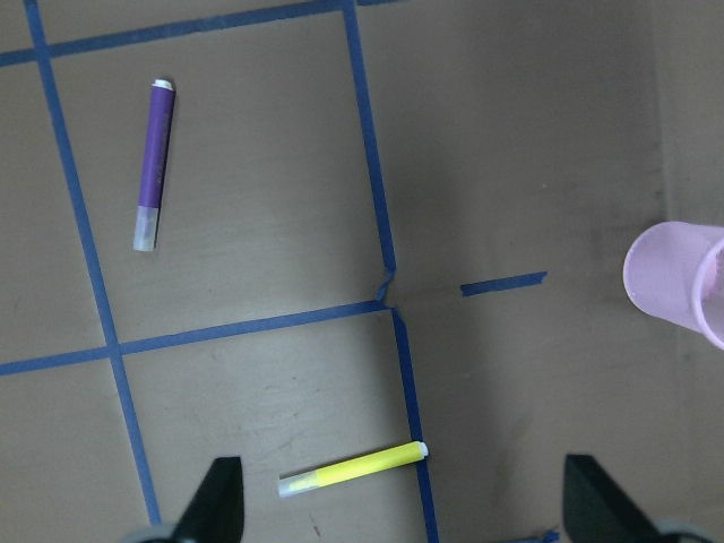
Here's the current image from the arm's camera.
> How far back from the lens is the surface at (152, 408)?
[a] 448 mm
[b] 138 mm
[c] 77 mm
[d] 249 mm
[a]
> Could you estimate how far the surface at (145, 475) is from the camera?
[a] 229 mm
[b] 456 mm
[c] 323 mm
[b]
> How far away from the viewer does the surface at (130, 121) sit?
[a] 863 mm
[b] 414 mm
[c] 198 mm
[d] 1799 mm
[b]
